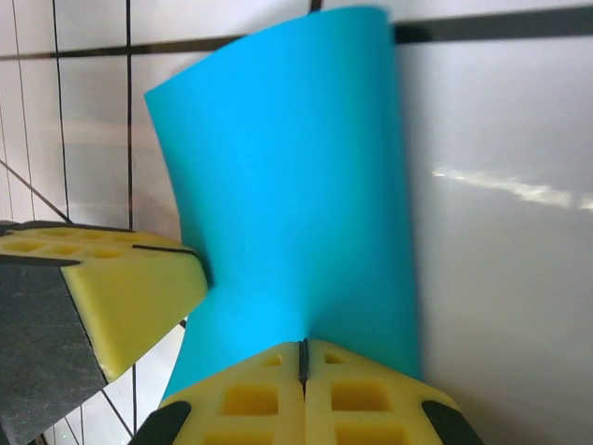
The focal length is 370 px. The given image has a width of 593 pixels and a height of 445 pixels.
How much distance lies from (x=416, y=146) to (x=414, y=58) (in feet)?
0.052

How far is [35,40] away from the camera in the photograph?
0.241 m

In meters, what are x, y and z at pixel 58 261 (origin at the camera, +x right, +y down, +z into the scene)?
(-0.064, 0.011, 0.099)

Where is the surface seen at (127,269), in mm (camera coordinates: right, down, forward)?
(-48, 13, 104)

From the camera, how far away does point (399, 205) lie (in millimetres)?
71

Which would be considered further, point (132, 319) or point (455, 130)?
point (132, 319)

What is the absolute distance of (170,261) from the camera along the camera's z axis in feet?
0.373

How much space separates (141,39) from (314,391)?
13.8cm

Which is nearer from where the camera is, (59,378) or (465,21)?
(465,21)

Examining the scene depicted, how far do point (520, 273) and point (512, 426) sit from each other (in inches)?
1.09

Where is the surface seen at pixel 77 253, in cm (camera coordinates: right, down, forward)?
(-6.5, 0.9, 10.9)

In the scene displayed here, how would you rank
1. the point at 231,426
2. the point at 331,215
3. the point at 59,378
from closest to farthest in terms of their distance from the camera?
the point at 231,426, the point at 331,215, the point at 59,378

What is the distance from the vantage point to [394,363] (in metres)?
0.077

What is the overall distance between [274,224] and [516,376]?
58 mm

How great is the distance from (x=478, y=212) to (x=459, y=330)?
0.073 ft

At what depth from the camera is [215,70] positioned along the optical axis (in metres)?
0.093

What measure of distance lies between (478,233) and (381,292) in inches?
0.87

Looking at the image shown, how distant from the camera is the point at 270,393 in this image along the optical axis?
0.229 ft

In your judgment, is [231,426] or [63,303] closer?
[231,426]

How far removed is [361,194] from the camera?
7.3 centimetres

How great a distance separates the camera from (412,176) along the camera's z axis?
7.1cm

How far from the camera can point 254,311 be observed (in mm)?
107

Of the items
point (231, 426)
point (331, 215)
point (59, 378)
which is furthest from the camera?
point (59, 378)
